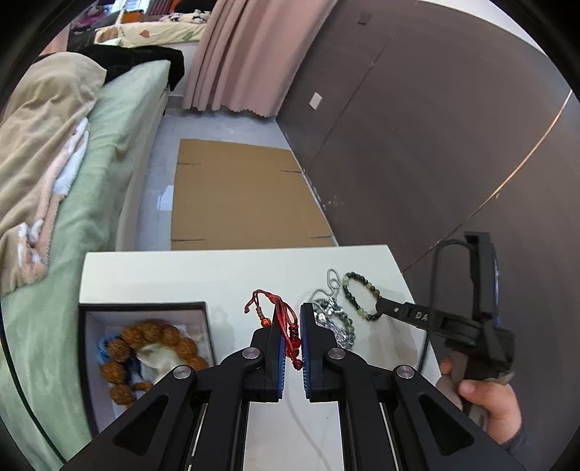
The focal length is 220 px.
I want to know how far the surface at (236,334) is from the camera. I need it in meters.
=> 0.199 m.
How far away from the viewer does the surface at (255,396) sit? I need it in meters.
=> 0.065 m.
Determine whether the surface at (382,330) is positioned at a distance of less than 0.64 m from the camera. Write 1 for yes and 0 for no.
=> 1
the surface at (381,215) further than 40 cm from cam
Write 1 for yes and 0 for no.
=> 1
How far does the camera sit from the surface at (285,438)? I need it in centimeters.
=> 15.5 cm.
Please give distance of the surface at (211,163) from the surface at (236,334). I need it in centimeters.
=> 98.2 cm.
